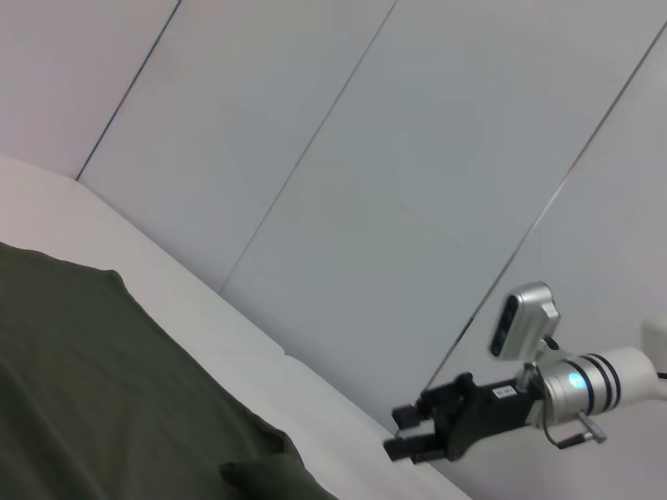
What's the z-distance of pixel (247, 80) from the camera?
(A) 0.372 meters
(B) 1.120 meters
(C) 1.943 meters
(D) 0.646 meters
(B)
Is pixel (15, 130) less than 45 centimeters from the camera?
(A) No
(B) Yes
(A)
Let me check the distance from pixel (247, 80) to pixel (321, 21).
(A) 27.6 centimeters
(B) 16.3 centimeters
(B)
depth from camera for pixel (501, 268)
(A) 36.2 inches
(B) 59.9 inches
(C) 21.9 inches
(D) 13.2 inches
(A)
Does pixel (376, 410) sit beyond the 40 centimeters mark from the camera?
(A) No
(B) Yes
(B)
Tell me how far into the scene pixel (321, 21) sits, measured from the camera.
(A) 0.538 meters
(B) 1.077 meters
(B)
